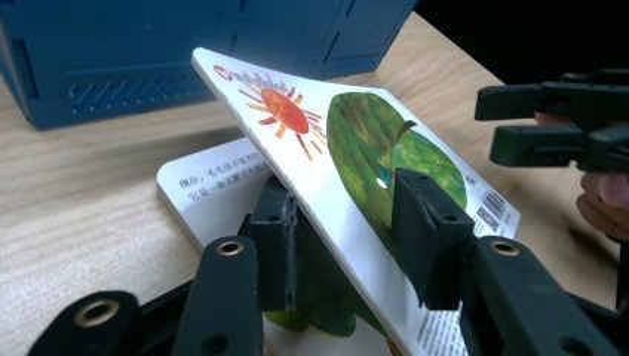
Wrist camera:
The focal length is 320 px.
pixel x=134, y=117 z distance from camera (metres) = 0.15
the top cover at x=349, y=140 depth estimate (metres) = 0.13
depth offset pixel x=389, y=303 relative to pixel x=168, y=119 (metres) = -0.08
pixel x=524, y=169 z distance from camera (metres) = 0.30
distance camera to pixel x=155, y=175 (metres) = 0.14
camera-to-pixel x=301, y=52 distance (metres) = 0.20
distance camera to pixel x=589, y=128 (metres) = 0.22
